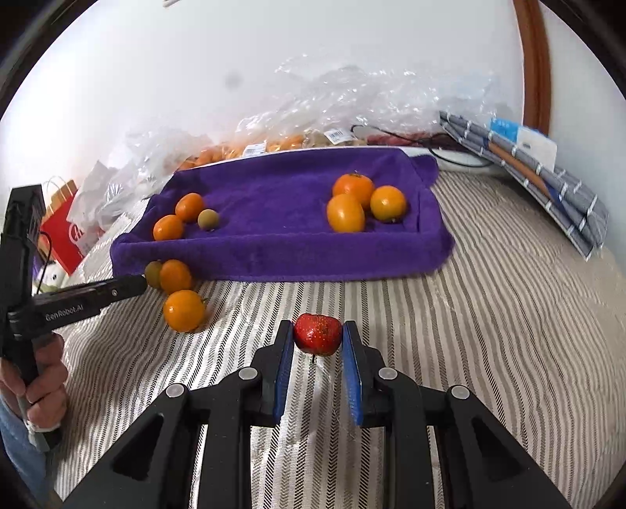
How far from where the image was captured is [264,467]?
0.300 feet

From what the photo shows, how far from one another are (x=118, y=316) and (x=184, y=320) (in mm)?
117

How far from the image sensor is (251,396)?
0.07 metres

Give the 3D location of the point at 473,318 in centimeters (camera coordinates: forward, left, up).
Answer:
(14.1, -10.8, -3.6)

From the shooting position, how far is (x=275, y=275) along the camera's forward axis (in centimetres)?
18.8

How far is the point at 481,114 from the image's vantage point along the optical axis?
0.34 meters

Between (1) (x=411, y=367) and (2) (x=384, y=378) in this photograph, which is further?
(1) (x=411, y=367)

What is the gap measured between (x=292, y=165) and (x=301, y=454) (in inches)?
13.22

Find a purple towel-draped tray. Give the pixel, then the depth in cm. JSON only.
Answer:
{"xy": [273, 258], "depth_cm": 17.8}

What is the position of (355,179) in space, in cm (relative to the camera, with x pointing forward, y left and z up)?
(22.0, -3.6, 8.4)

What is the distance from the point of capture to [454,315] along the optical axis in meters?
0.14

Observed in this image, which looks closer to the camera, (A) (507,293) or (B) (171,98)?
(A) (507,293)

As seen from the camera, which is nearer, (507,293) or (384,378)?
(384,378)

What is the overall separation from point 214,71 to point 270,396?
0.59 m

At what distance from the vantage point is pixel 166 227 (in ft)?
0.77

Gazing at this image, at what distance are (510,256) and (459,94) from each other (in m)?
0.39

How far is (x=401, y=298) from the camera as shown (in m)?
0.16

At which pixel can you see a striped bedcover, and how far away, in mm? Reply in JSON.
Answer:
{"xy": [488, 313], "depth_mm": 140}

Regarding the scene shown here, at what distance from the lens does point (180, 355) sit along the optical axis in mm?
148
